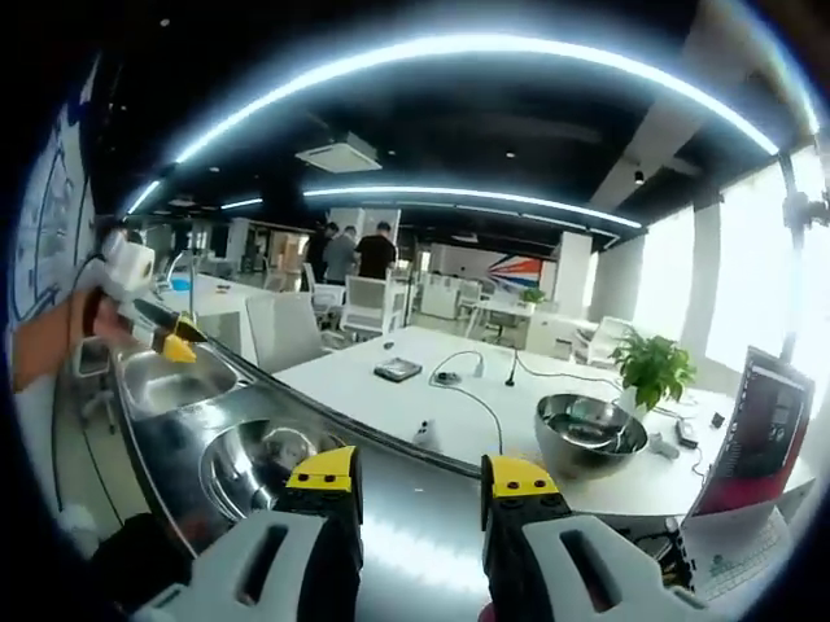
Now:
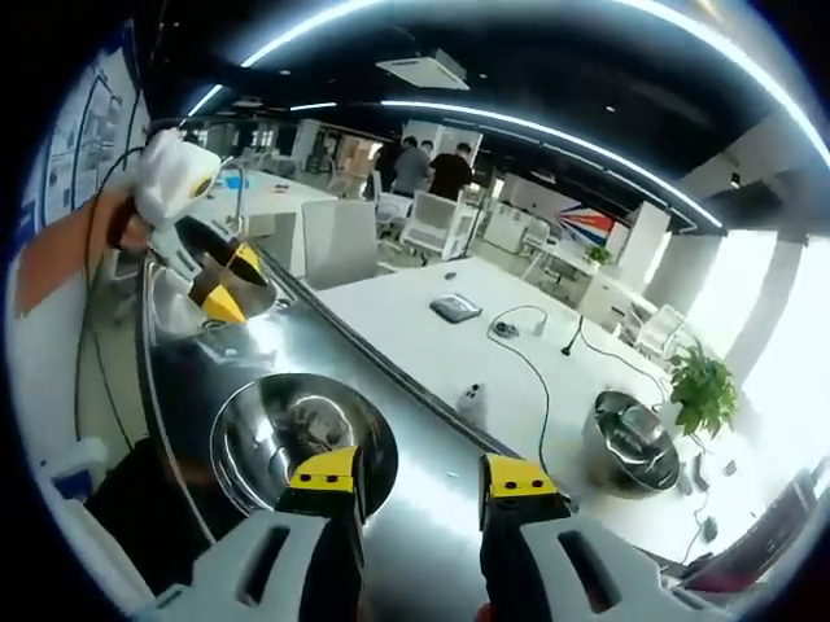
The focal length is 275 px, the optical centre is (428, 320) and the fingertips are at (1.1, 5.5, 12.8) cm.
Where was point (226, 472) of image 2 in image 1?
[215, 489]
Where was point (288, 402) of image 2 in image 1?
[261, 436]
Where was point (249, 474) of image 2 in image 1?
[236, 499]
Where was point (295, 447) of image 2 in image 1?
[273, 483]
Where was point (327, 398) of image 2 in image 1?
[294, 430]
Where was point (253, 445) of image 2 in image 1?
[234, 474]
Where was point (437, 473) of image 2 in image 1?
[403, 491]
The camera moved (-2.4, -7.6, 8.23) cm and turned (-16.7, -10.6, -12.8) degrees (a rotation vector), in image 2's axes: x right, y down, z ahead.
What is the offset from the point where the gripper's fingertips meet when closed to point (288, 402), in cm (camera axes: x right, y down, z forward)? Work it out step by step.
Same point in image 1: (261, 436)
Lens distortion: too large to triangulate
Depth ≈ 27.6 cm
Right of the camera ≈ -16.1 cm
Down from the camera ≈ 9.5 cm
Offset = (right, down, depth) − fingertips = (-16.1, 9.5, 27.6) − (1.1, 5.5, 12.8) = (-17.2, 4.0, 14.8) cm
Between the fingers? no
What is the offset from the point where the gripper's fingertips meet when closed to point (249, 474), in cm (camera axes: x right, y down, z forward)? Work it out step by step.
Same point in image 1: (236, 499)
Lens distortion: noticeable, but triangulation still works here
Corrected for the turn = (236, 499) rotated by (16.7, 10.6, 12.8) degrees = (299, 359)
Parallax in y = 359 − 474 = -115 px
Pixels from centre = 359 − 320 = 39 px
Depth = (focal length × move down − pixels from centre × move ahead) ÷ parallax = (275 × (-7.6) − 39 × 8.23) ÷ (-115) = (-2090 − 320.97) ÷ (-115) = -2410.97 ÷ (-115) = 21.0 cm
Right of the camera ≈ -18.9 cm
Down from the camera ≈ 16.4 cm
Offset = (right, down, depth) − fingertips = (-18.9, 16.4, 21.0) − (1.1, 5.5, 12.8) = (-20.0, 10.9, 8.2) cm
Between the fingers? no
